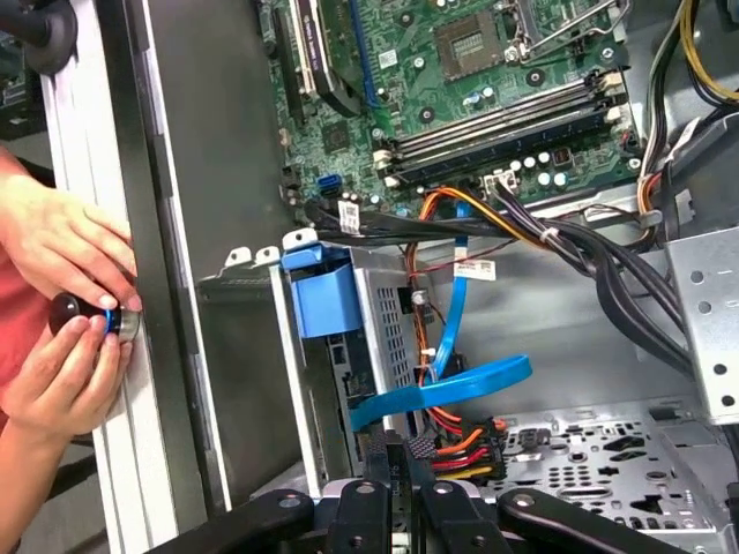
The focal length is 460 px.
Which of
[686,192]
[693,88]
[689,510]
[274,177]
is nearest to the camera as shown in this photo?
[689,510]

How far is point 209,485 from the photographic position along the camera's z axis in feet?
0.686

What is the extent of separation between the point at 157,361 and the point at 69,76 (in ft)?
1.464

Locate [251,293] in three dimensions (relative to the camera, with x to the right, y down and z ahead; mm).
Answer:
(-74, 7, 296)

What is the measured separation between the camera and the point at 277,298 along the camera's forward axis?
0.214 m

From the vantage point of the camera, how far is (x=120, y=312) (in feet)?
1.438

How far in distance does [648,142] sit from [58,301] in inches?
19.42

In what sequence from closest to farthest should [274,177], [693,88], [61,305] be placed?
1. [693,88]
2. [274,177]
3. [61,305]

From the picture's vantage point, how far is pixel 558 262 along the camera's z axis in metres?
0.314

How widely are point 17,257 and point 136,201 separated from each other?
0.316 meters

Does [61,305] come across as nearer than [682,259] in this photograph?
No

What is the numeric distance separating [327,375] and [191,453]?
0.072 metres

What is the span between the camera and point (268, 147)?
355mm

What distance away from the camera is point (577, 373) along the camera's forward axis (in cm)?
30.9

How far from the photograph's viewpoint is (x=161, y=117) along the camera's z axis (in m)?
0.224

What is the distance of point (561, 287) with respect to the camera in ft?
1.028

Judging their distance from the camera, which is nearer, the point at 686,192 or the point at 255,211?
the point at 686,192

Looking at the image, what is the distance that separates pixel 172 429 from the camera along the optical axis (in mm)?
211

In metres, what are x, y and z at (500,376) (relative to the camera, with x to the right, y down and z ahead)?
(0.048, 0.034, 0.163)

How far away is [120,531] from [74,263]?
0.909 ft

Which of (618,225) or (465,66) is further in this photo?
(465,66)

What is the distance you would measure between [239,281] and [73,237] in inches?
10.98

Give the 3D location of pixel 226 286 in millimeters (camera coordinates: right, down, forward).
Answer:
(-78, 3, 254)
